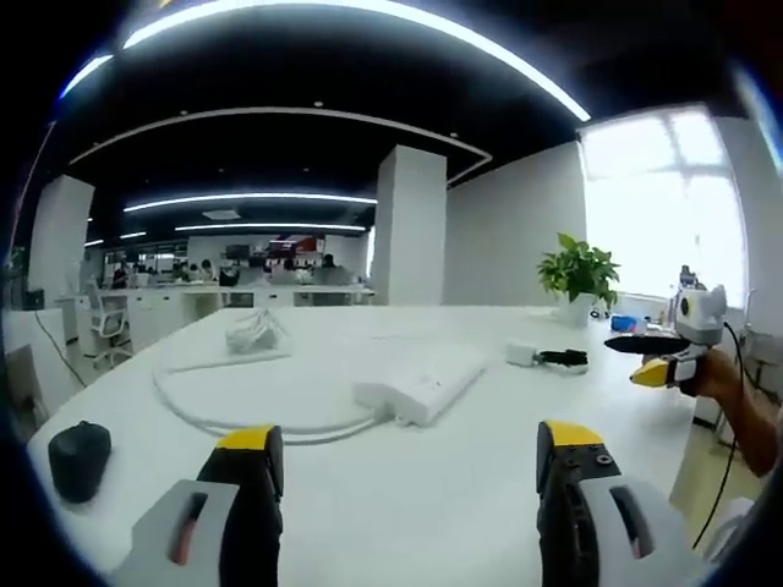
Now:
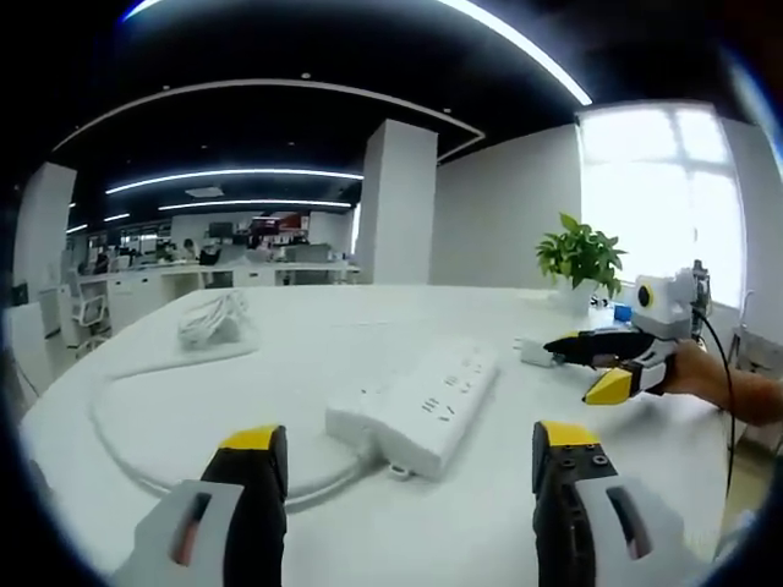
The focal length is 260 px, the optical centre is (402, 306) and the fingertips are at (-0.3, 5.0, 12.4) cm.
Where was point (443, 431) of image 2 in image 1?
[432, 393]
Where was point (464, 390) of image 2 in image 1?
[453, 377]
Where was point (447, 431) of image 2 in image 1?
[435, 393]
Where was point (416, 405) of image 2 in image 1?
[416, 379]
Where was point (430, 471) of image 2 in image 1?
[422, 419]
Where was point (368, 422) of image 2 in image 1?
[382, 388]
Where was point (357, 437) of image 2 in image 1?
[374, 399]
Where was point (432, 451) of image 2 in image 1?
[424, 403]
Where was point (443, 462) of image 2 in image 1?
[432, 414]
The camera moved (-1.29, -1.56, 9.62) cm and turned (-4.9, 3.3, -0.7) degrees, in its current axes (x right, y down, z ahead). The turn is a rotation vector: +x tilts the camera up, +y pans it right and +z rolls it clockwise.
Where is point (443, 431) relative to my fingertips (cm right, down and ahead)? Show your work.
Same point in image 1: (432, 393)
Lens distortion: too large to triangulate
Estimated depth ≈ 14.8 cm
Right of the camera ≈ 2.6 cm
Down from the camera ≈ 7.8 cm
From the fingertips = (right, down, depth) − fingertips = (2.6, 7.8, 14.8) − (-0.3, 5.0, 12.4) = (2.9, 2.8, 2.4) cm
Between the fingers? no
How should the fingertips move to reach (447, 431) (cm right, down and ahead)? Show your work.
Same point in image 1: (435, 393)
Lens distortion: too large to triangulate
Estimated depth ≈ 14.9 cm
Right of the camera ≈ 2.8 cm
Down from the camera ≈ 7.9 cm
From the fingertips = (right, down, depth) − fingertips = (2.8, 7.9, 14.9) − (-0.3, 5.0, 12.4) = (3.1, 2.9, 2.5) cm
Between the fingers? no
